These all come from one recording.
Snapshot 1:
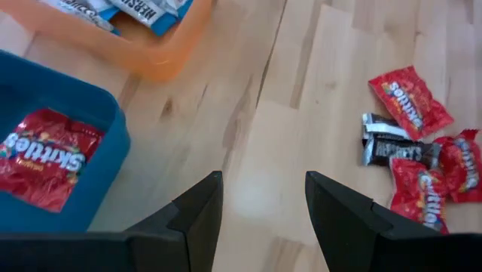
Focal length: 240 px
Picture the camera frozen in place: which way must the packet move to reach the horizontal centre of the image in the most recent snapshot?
left
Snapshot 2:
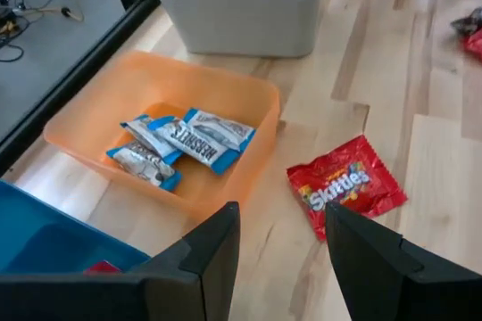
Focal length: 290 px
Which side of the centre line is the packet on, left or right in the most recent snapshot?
right
